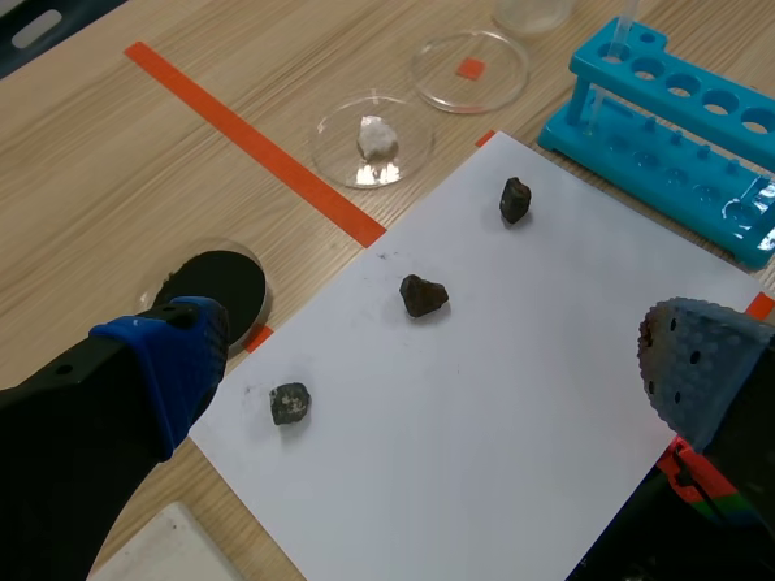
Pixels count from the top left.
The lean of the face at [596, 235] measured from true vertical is 89 deg.
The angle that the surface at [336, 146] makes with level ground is 0 deg.
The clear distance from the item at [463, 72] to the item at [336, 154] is 1.2 cm.
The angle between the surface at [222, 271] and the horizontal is 2 deg.
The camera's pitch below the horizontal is 60 deg.
